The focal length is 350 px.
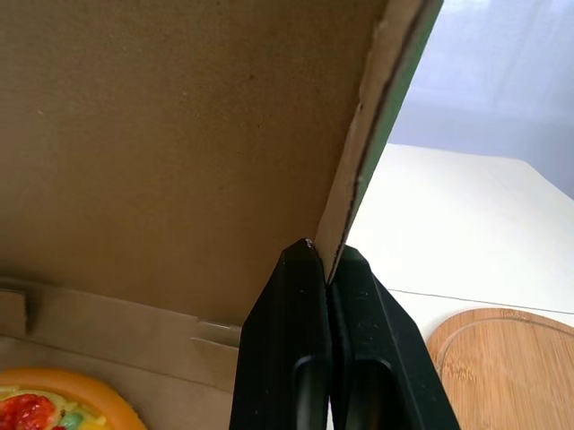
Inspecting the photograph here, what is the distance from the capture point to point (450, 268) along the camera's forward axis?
1.112 feet

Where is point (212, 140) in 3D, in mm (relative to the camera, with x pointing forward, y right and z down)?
(102, -22, -22)

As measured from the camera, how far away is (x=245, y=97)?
0.296 feet

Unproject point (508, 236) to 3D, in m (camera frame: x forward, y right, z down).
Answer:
(0.402, 0.255, 0.022)

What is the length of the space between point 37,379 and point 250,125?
18.2cm

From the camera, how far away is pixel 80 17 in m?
0.093

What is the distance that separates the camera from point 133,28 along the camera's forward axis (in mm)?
84

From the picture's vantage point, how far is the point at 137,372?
19.5cm

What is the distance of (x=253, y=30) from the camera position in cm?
7.8

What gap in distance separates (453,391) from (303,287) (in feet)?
0.657

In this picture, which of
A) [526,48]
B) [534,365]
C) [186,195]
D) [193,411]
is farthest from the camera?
[526,48]

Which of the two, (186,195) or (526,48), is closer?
(186,195)

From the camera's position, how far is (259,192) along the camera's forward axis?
111 mm

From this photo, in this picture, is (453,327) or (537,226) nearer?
(453,327)

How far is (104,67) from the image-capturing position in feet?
0.306

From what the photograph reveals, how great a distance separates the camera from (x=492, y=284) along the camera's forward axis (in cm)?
32.4

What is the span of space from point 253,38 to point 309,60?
0.014 meters

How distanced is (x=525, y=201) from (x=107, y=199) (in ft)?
1.770

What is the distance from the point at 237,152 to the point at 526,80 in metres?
0.674

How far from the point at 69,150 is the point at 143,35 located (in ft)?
0.184

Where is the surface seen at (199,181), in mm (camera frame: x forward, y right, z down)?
(114, -29, -12)

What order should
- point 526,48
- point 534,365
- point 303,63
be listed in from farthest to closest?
point 526,48, point 534,365, point 303,63
